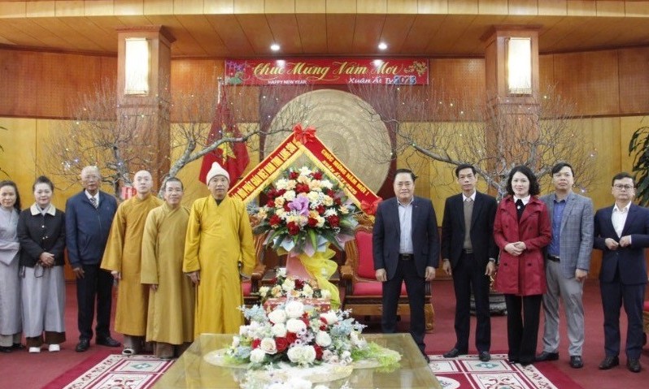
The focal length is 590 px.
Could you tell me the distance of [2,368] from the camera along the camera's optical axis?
4164mm

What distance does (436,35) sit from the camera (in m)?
7.78

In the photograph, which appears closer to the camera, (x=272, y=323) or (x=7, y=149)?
(x=272, y=323)

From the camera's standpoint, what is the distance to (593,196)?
8539 mm

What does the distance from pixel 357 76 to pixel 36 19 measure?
4.30 m

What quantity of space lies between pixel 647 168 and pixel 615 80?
1669 millimetres

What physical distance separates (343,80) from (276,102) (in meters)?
1.07

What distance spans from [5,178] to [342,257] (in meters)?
4.90

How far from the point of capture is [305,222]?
418 centimetres

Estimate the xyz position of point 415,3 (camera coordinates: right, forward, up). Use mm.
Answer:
(1071, 6938, 2258)

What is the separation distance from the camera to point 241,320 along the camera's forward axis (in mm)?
4336

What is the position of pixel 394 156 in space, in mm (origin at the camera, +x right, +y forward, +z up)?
(1006, 8500, 553)

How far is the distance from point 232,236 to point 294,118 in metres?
3.78

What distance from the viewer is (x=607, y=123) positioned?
8.55 m

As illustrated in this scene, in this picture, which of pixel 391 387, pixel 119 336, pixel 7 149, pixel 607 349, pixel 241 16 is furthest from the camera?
pixel 7 149

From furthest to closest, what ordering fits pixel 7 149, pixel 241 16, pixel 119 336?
pixel 7 149 > pixel 241 16 > pixel 119 336

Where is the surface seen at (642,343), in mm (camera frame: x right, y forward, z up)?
(2236, 4125, -1051)

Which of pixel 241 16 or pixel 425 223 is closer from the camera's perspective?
pixel 425 223

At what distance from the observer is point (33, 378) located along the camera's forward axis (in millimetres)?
3914

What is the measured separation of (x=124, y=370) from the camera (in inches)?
162

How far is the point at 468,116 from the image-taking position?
7.83m

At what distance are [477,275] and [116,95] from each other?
18.0 feet

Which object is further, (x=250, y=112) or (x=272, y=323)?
(x=250, y=112)
